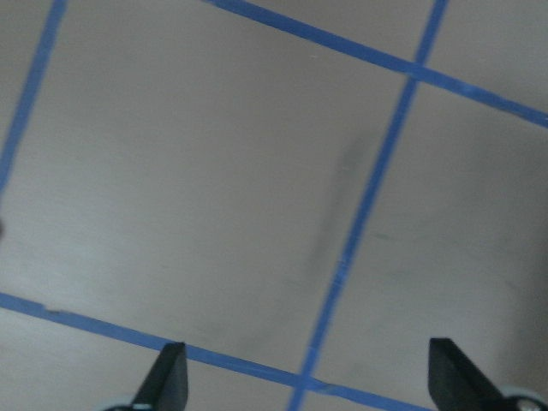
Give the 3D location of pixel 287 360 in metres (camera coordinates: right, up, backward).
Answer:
(0.009, -0.119, -0.307)

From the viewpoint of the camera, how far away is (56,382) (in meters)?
0.291

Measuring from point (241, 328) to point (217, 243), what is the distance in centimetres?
6.7

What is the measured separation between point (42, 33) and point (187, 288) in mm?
203

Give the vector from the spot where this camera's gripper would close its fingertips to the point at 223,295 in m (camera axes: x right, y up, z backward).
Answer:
(-0.051, -0.010, -0.138)

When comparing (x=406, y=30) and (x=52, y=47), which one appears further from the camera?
(x=406, y=30)

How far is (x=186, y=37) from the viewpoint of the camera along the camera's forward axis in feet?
0.917

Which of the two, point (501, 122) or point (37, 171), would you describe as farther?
point (501, 122)

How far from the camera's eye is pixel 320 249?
0.302 m

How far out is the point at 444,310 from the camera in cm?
31.6

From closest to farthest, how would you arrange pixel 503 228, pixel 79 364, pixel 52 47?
pixel 52 47, pixel 79 364, pixel 503 228

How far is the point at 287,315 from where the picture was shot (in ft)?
0.996

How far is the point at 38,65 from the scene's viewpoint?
10.70 inches

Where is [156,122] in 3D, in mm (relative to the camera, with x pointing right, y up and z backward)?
(-85, 59, -283)

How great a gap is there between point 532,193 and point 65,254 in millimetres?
357

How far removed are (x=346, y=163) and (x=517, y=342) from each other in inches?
8.10

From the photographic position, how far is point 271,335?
304 millimetres

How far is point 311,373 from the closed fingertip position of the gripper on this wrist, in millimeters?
167

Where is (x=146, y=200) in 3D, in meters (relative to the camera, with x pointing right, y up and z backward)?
(-0.093, 0.003, -0.286)

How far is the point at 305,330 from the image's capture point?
1.004ft

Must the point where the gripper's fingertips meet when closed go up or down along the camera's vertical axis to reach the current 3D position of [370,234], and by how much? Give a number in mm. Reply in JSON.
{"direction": "up", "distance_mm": 36}

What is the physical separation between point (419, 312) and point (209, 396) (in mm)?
176

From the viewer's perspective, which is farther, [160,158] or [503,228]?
[503,228]

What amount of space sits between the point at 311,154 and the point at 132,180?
13.1cm

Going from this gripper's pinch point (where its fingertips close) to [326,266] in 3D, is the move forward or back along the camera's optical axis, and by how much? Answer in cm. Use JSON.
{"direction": "forward", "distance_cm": 14.3}

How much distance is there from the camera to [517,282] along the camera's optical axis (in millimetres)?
319

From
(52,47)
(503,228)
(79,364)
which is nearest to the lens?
(52,47)
